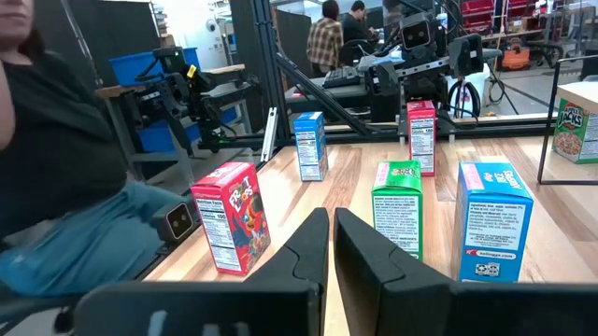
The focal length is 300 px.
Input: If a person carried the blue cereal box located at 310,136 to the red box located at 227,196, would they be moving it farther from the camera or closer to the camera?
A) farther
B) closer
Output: B
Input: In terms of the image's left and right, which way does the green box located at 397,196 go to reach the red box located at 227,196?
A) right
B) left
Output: B
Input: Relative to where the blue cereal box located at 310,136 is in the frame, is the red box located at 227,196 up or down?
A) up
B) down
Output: B
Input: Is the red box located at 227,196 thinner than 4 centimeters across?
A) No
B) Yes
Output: A
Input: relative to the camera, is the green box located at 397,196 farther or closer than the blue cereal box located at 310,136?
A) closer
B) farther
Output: A
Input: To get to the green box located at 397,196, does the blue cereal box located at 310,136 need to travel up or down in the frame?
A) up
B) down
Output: B
